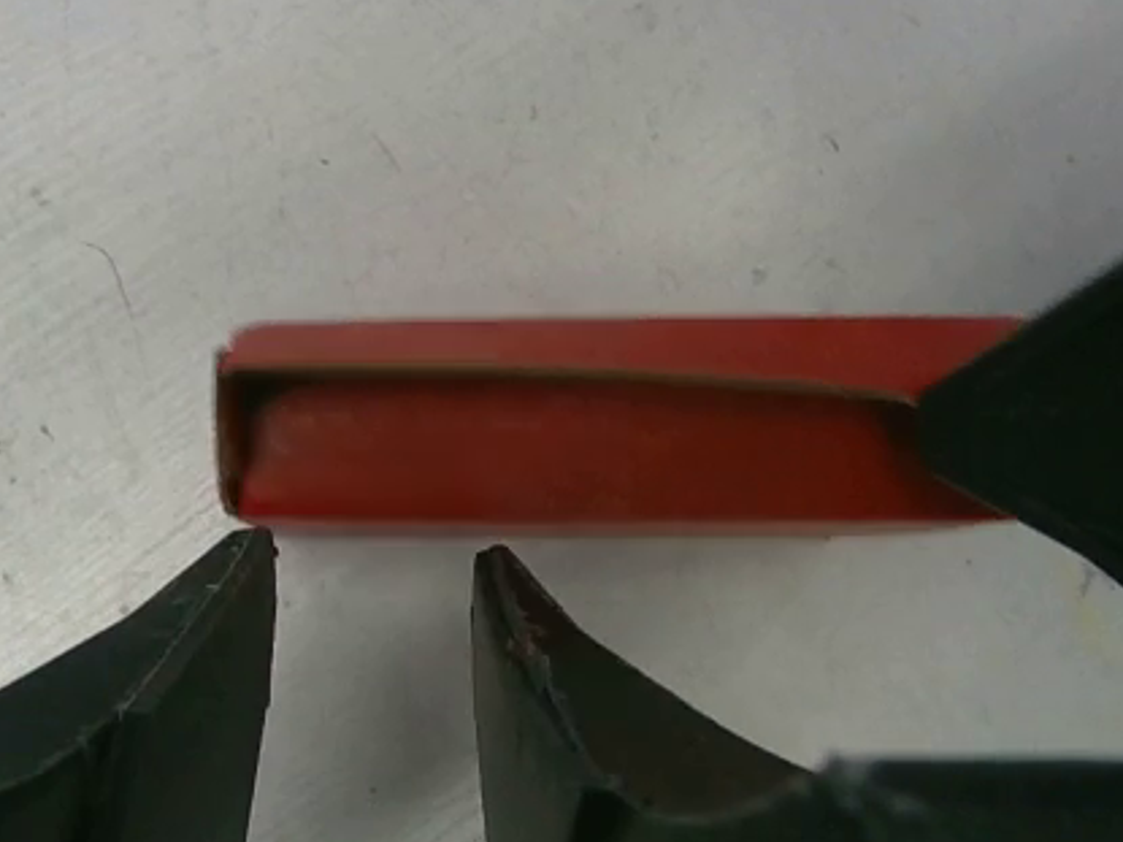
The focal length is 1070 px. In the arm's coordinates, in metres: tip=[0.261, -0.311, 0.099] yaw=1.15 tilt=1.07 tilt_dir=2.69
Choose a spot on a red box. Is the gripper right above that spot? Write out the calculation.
Red box: pixel (450, 421)
Where the gripper would land: (362, 587)
Offset right in the image ≈ 0.012 m
Offset up in the image ≈ 0.023 m
Image right, in the arm's axes = (cos(yaw), sin(yaw)) = (cos(1.15), sin(1.15)) = (0.408, 0.913)
Image up, in the arm's axes = (-sin(yaw), cos(yaw)) = (-0.913, 0.408)
Move = offset right × image right + offset up × image up = 0.012 × (0.408, 0.913) + 0.023 × (-0.913, 0.408) = (-0.016, 0.020) m
New position = tip + move = (0.261, -0.311) + (-0.016, 0.020) = (0.245, -0.291) m
Length of the move = √((-0.016)² + 0.020²) = 0.026 m
Lined up (within 0.02 m)? 0.026 ≥ 0.02, so no
